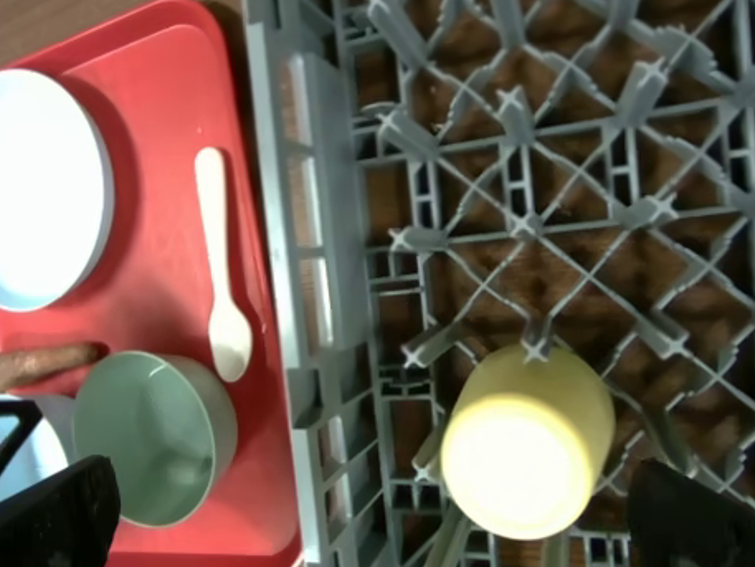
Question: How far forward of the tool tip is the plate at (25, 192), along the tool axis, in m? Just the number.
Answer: 0.348

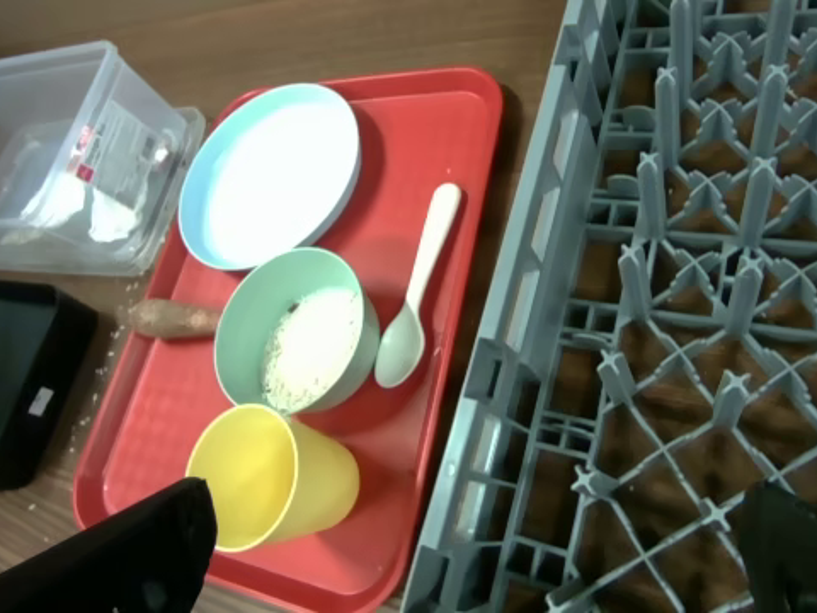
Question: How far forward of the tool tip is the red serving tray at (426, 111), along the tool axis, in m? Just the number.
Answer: 0.414

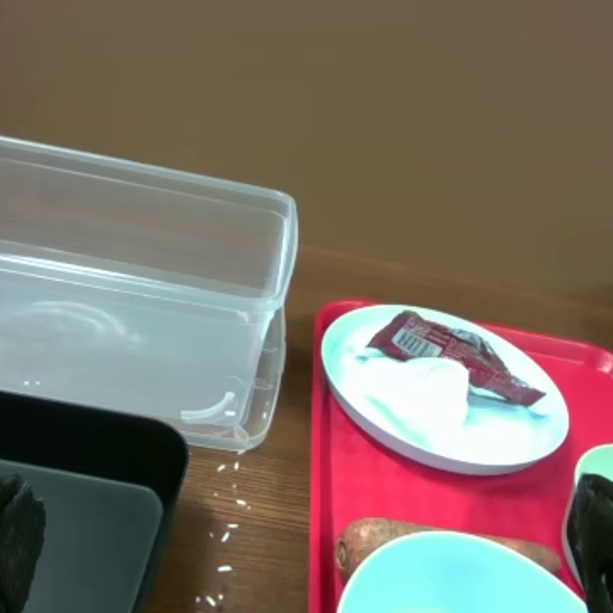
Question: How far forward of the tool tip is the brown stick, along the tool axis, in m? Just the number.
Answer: 0.119

